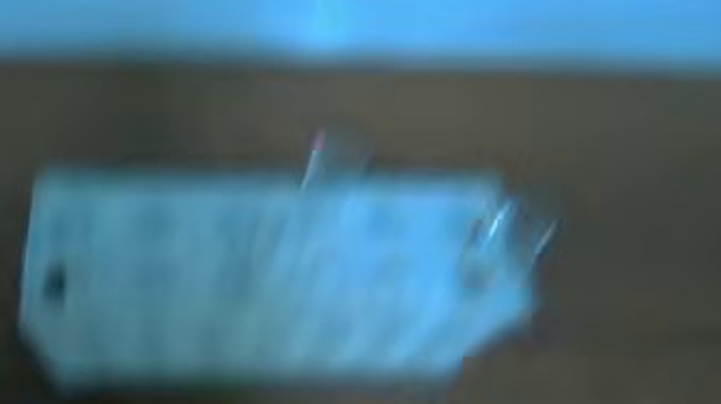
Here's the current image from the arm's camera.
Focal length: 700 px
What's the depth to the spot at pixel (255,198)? 25.6 cm
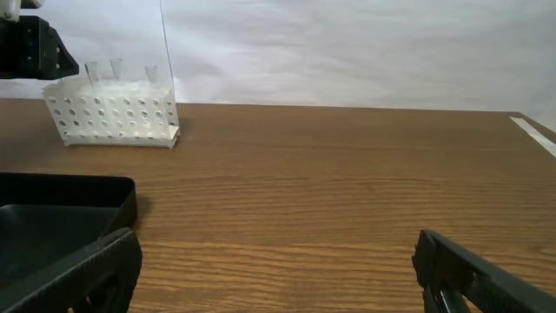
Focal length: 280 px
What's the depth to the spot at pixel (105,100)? 41.8 cm
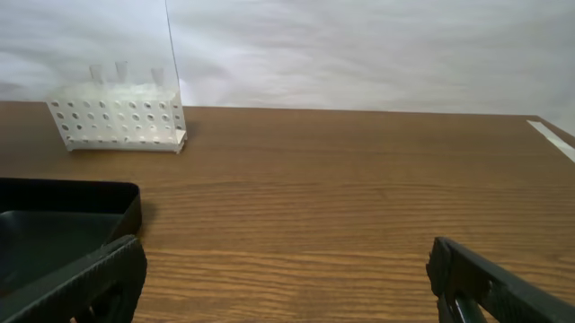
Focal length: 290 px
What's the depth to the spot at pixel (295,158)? 46.6 cm
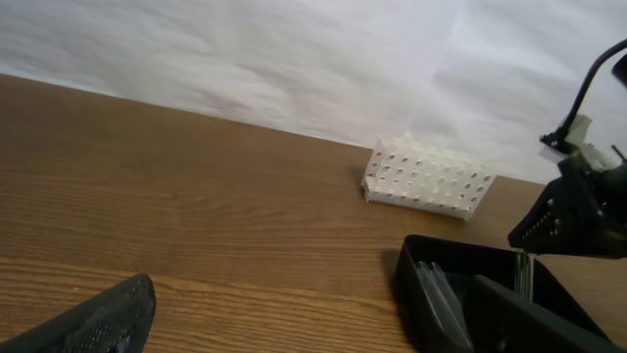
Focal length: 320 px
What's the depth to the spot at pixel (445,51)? 57.1 cm
